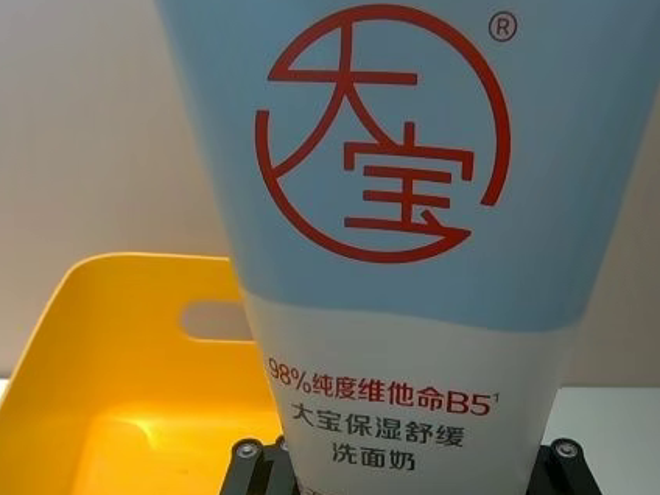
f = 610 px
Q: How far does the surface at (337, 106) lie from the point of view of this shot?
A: 0.081 meters
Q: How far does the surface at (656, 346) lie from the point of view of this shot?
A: 0.526 meters
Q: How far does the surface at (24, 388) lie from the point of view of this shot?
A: 0.265 meters
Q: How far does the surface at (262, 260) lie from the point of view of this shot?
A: 0.096 meters
